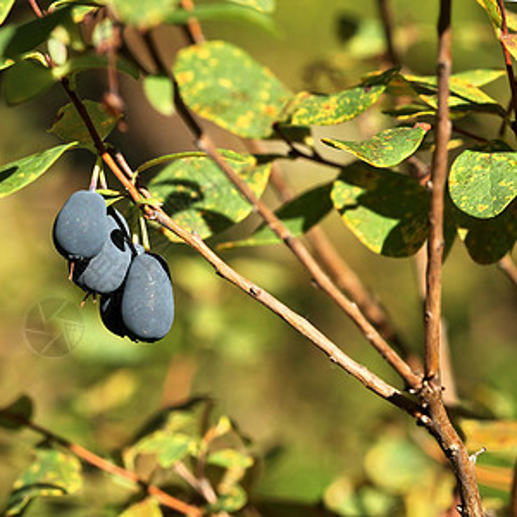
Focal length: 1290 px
End to end, the ripe blueberry located at (147, 298) spans about 12 millimetres.
The leaf with brown spot located at (6, 178) lies at roughly 175 millimetres from the camera.
End to end, the cluster of blue berries spans about 23 millimetres.
The width of the ripe blueberry located at (147, 298) is 7 millimetres.
